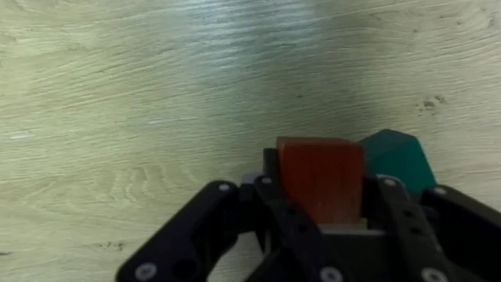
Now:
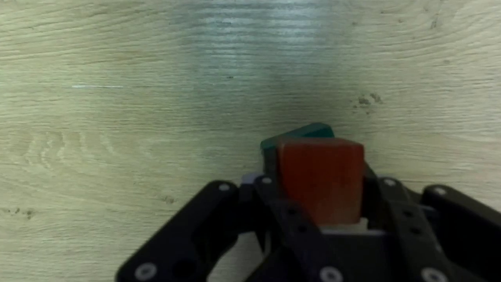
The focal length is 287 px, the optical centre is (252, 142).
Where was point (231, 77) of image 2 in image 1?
[301, 96]
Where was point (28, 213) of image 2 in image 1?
[119, 245]
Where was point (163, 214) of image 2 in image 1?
hidden
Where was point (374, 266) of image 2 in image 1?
on the gripper
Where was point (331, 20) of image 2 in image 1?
[392, 30]
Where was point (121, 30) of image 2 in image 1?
[190, 64]
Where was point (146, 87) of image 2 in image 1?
[219, 115]
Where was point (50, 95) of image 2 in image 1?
[128, 133]
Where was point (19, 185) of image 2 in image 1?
[108, 220]
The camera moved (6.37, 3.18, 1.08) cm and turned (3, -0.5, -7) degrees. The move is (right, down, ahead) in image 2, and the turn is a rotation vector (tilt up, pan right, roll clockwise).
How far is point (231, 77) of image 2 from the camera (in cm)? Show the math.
Same point in image 1: (301, 96)
Lens distortion: small
Corrected for the turn = (301, 96) rotated by (-3, 0.5, 7) degrees = (308, 118)
Parallax in x = 308 − 231 = 77 px
Pixels from centre = 308 − 252 = 56 px
Depth = (focal length × move right − pixels from centre × move ahead) / parallax = (287 × 6.37 − 56 × 1.08) / 77 = (1828.19 − 60.48) / 77 = 1767.71 / 77 = 23.0 cm
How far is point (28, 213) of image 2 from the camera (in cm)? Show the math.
Same point in image 1: (119, 245)
Lens distortion: small
Corrected for the turn = (119, 245) rotated by (-3, 0.5, 7) degrees = (107, 245)
Parallax in x = 107 − 28 = 79 px
Pixels from centre = 107 − 252 = -145 px
Depth = (focal length × move right − pixels from centre × move ahead) / parallax = (287 × 6.37 − (-145) × 1.08) / 79 = (1828.19 − (-156.6)) / 79 = 1984.79 / 79 = 25.1 cm
